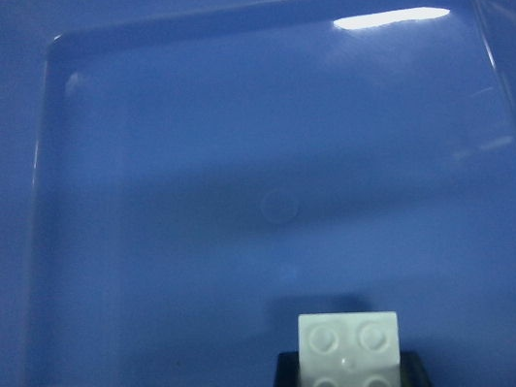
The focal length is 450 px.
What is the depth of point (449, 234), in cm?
18.3
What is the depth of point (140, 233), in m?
0.19
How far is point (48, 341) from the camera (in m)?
0.18
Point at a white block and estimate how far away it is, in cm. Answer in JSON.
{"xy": [349, 365], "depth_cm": 14.0}
